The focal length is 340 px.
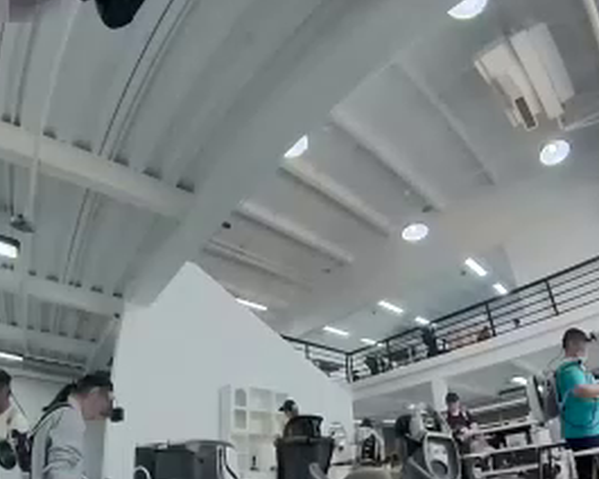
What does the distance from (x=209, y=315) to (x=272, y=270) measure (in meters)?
4.125

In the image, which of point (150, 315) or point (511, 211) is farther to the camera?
point (511, 211)

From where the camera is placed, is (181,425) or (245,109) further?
(181,425)

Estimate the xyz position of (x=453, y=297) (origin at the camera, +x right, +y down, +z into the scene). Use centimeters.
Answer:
(334.2, 114.9, 692.8)

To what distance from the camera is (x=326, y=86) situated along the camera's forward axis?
1554mm

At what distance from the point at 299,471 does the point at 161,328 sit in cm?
244.7

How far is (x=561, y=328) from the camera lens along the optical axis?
4.603m

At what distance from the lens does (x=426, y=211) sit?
7.330m

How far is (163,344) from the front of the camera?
352.4 centimetres

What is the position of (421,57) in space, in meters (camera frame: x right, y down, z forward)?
(1.625, -2.610, 4.574)

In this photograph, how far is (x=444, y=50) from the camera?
14.574ft

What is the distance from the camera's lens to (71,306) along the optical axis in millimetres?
3152

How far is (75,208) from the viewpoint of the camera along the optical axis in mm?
2356

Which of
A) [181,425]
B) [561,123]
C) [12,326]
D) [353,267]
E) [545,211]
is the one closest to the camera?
[181,425]

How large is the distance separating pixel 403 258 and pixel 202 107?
6.478 m

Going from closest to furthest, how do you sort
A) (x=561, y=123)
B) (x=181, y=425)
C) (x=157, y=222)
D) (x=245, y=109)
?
(x=245, y=109)
(x=157, y=222)
(x=181, y=425)
(x=561, y=123)

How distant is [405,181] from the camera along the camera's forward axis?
647.0cm

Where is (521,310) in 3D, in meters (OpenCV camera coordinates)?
(4.074, 1.136, 5.453)

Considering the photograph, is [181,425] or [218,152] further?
[181,425]

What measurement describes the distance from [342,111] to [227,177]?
399.9 centimetres

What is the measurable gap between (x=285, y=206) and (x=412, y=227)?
256.9 cm

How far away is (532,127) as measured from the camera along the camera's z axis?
411.4 centimetres

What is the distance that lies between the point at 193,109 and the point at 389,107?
13.965 feet
